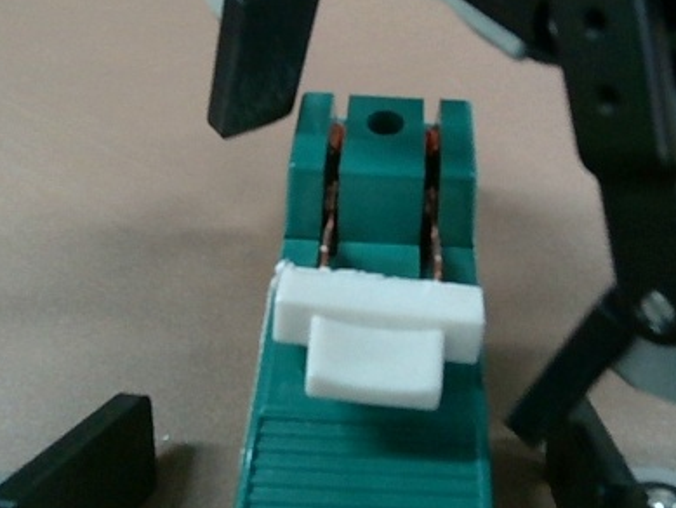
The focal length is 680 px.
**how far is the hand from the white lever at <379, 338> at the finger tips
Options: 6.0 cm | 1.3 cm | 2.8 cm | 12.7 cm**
6.0 cm

